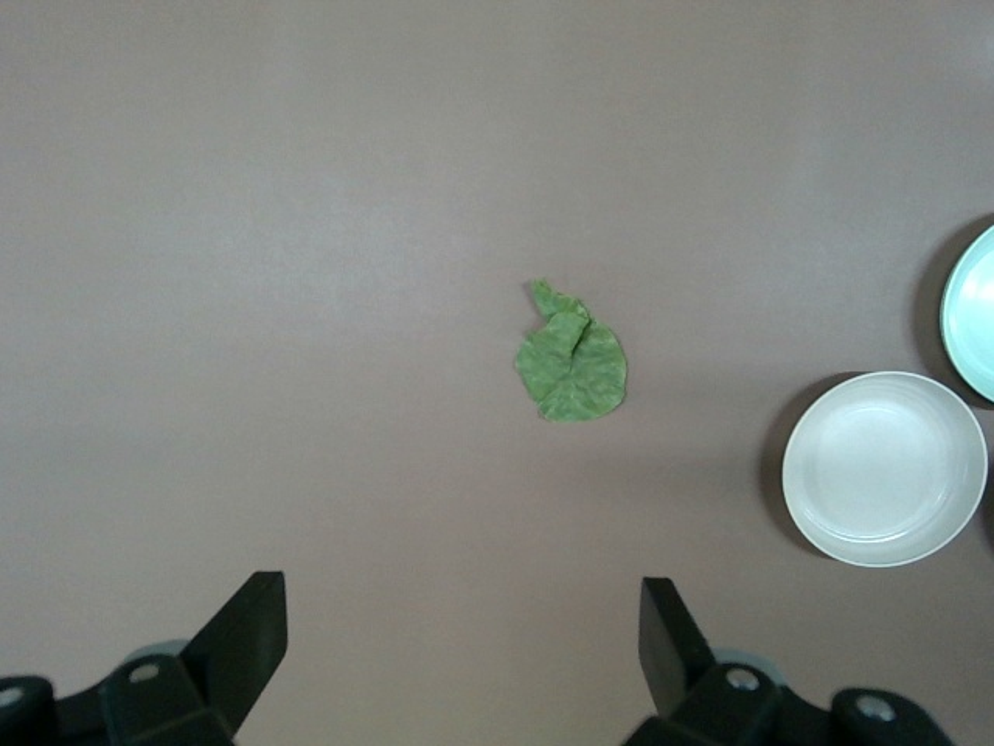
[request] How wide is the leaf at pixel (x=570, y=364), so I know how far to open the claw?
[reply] 106 millimeters.
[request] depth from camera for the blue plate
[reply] 578 millimeters.
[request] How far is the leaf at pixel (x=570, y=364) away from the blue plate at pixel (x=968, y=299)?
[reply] 389 millimeters.
